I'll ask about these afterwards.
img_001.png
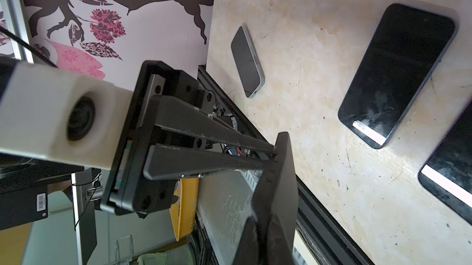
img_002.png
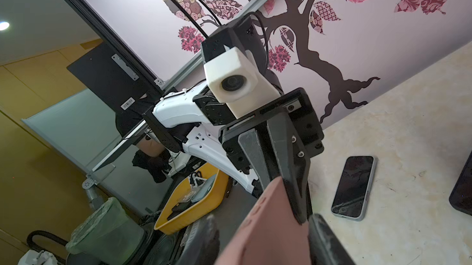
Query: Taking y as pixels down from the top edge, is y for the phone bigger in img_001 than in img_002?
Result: no
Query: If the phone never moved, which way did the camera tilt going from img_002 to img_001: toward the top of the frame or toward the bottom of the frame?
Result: toward the bottom of the frame
